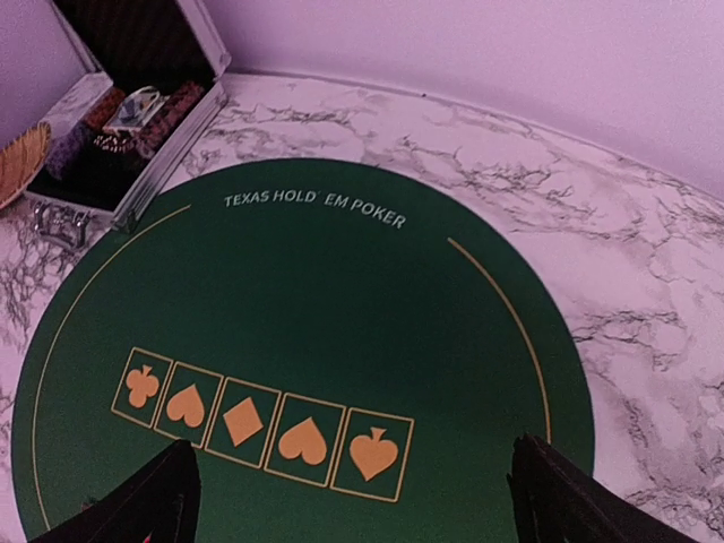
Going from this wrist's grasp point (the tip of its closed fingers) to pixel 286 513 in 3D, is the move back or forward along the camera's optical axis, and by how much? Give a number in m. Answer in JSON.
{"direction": "forward", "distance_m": 0.119}

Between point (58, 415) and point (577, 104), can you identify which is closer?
point (58, 415)

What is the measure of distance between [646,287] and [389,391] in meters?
0.236

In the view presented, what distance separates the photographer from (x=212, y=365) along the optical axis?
26.7 centimetres

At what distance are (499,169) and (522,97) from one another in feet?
0.333

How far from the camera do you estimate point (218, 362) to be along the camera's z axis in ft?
0.879

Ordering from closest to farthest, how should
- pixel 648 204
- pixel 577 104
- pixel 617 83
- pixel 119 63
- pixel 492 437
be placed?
pixel 492 437
pixel 617 83
pixel 648 204
pixel 577 104
pixel 119 63

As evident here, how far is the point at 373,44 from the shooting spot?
0.384m

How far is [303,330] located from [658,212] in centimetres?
35.6

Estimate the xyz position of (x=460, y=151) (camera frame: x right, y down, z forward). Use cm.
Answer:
(10.4, -11.3, 35.5)

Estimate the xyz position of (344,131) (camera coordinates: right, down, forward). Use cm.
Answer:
(-0.8, -13.9, 37.9)

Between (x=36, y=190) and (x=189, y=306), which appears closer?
(x=189, y=306)

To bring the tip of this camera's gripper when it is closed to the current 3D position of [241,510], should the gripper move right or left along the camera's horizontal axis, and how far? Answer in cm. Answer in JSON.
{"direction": "left", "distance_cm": 7.4}

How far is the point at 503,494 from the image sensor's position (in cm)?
20.6

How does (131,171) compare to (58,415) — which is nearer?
(58,415)

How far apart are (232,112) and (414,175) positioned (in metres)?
0.232

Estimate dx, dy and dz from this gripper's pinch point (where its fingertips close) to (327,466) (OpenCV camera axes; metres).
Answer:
(-0.017, 0.074, 0.133)

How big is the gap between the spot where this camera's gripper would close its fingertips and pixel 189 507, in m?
0.047

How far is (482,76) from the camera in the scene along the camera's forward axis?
364 mm

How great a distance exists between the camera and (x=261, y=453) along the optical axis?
0.233 metres

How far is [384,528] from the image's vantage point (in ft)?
0.667

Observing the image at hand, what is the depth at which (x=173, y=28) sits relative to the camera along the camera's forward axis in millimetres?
336

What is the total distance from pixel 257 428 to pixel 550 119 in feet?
1.337

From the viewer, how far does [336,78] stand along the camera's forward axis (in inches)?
17.37

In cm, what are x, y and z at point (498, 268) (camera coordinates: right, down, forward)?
(11.2, 0.0, 28.7)

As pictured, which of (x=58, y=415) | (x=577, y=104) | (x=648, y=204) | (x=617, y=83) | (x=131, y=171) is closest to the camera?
(x=58, y=415)

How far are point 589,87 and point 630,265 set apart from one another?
0.180 meters
